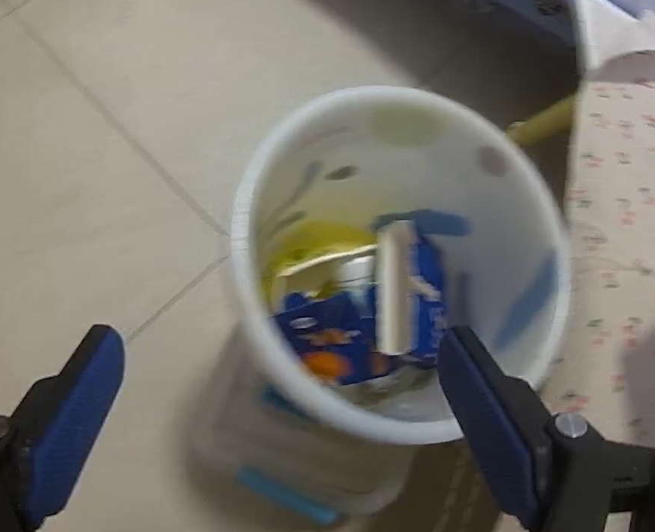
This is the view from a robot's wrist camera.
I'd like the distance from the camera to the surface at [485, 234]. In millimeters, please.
301
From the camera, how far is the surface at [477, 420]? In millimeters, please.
91
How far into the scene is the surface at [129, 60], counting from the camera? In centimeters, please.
57.8
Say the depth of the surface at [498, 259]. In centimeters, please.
29.2
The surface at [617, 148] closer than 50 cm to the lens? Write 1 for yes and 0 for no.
1
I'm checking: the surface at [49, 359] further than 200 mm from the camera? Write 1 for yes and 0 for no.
1
